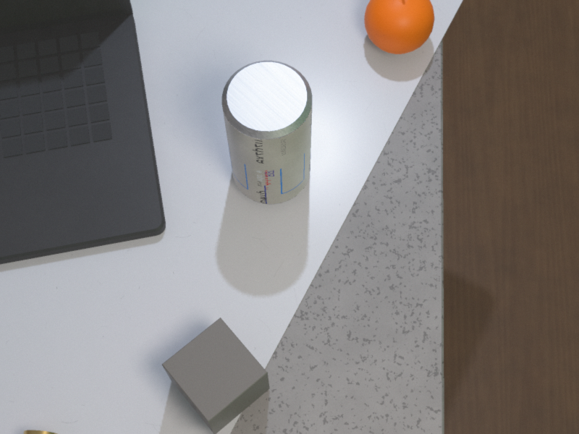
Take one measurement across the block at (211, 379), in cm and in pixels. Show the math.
Actual span ≈ 5.5 cm
Edge pixels: (187, 400), (248, 351)
Span in pixels = √((248 − 187)² + (400 − 351)²) = 78 px
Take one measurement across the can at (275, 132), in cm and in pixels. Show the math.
Actual span ≈ 6.2 cm
Edge pixels: (226, 132), (310, 132)
Span in pixels = 310 − 226 = 84 px
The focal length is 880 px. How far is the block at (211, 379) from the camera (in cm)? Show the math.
Distance = focal length × actual span ÷ span in pixels = 880 × 5.5 ÷ 78 = 62.1 cm
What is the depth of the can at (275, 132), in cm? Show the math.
Distance = focal length × actual span ÷ span in pixels = 880 × 6.2 ÷ 84 = 65.0 cm
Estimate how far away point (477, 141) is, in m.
1.469
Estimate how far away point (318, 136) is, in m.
0.759
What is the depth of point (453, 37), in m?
1.552
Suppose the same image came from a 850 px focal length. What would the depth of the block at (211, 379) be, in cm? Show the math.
Distance = focal length × actual span ÷ span in pixels = 850 × 5.5 ÷ 78 = 59.9 cm
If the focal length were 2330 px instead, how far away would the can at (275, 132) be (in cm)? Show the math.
Distance = focal length × actual span ÷ span in pixels = 2330 × 6.2 ÷ 84 = 172.0 cm
